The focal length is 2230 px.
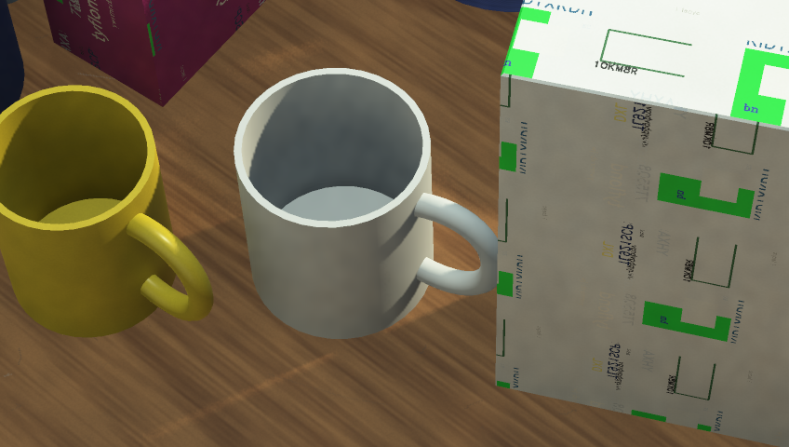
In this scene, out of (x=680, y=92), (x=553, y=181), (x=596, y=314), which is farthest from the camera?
(x=596, y=314)

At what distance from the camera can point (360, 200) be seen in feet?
3.118

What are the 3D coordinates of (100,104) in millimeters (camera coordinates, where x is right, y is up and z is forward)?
(-118, 48, 897)

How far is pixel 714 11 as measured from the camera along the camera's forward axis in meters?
0.744

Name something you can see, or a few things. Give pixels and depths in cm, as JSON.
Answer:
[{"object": "mug", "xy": [346, 173], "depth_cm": 94.7}]

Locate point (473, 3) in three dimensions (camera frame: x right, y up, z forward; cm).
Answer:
(3.6, 9.9, 100.6)

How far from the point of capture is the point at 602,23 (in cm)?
74.2

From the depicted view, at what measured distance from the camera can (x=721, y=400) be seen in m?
0.865

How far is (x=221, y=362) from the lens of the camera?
91.2 centimetres

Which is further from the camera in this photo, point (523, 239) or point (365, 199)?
point (365, 199)

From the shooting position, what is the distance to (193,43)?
0.980 meters

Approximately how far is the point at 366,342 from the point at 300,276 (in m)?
0.051

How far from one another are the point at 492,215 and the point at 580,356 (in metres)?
0.104

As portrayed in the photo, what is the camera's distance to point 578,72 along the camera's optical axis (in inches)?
28.78

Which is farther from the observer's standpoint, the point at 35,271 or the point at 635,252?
the point at 35,271

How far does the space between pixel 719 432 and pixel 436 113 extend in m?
0.196

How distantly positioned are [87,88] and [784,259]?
29.2 cm

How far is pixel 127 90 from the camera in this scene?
0.992 meters
